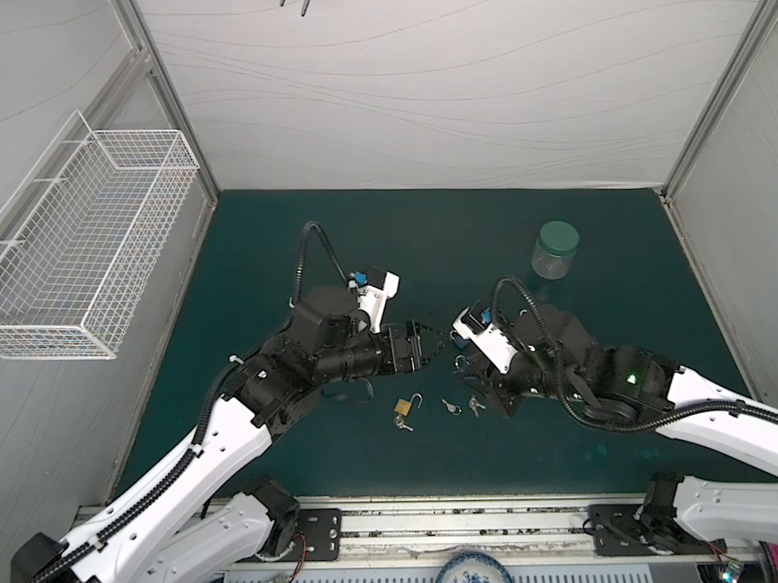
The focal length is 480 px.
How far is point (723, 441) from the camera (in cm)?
47.3
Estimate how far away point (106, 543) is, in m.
0.408
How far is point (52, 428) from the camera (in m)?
0.715
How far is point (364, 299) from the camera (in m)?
0.666
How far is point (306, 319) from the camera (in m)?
0.536
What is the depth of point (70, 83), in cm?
77.9
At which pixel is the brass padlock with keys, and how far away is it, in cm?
(402, 408), 87.5 cm
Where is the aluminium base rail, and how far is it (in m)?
(395, 530), 0.767 m
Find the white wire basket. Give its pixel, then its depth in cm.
(65, 265), 69.8 cm
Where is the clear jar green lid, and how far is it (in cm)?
(551, 256), 102.7 cm
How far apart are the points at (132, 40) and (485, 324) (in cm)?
85.8
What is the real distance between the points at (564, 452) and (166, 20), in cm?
108.2
